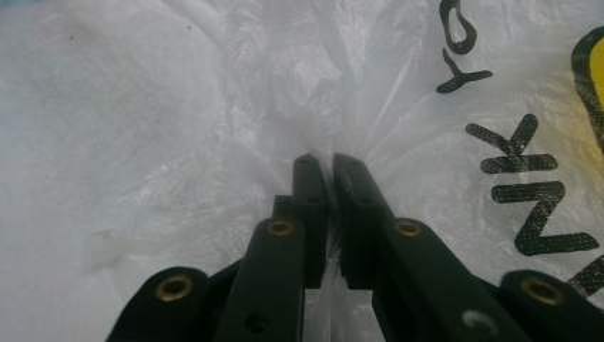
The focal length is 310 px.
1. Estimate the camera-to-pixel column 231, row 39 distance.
Approximately 15.4 centimeters
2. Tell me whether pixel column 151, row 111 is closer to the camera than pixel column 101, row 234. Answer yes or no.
No
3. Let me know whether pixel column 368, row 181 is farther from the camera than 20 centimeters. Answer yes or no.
No
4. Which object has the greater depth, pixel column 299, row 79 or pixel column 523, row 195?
Pixel column 299, row 79
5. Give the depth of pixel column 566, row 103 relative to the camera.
Approximately 11.5 centimeters
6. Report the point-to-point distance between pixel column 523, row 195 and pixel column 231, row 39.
Approximately 14.0 centimeters
